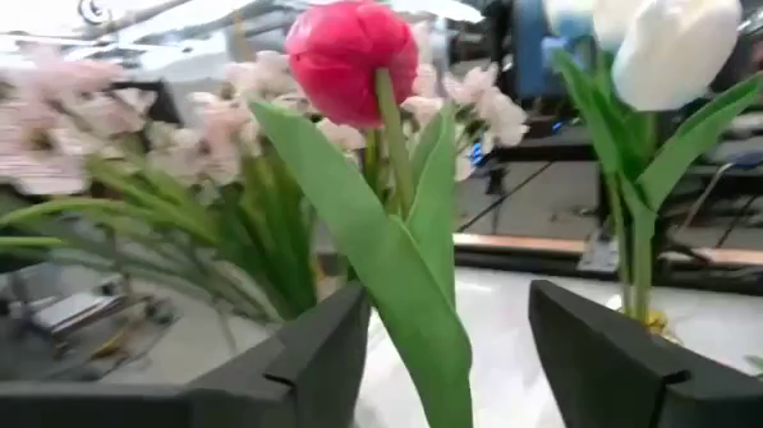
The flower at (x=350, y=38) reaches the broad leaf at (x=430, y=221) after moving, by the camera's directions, 2.1 cm right, 4.8 cm down and 0.3 cm back.
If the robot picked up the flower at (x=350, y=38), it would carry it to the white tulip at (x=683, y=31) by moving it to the right in the frame.
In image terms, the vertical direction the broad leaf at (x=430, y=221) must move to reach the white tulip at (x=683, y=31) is up.
